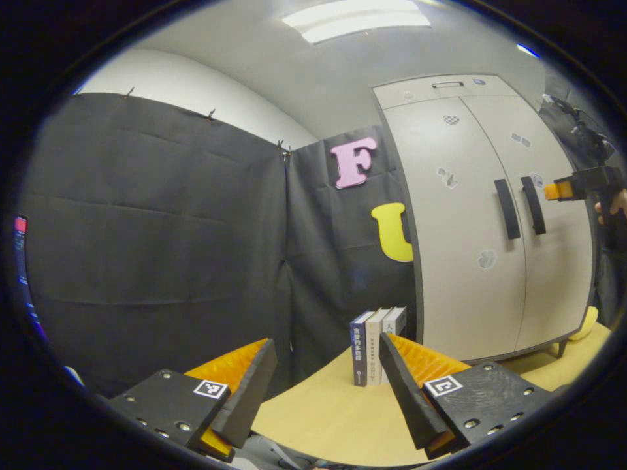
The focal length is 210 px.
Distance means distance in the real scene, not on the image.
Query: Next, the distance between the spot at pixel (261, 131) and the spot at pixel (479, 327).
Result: 2127 mm
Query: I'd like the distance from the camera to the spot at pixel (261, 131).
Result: About 1705 mm.
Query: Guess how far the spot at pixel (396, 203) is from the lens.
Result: I'd say 938 mm.
